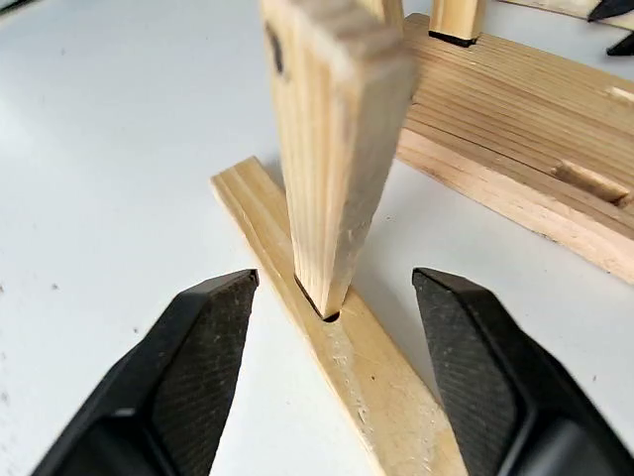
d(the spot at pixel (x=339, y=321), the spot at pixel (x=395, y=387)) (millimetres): 35
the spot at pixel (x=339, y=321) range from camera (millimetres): 135
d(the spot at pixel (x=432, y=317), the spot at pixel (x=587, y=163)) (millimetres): 159
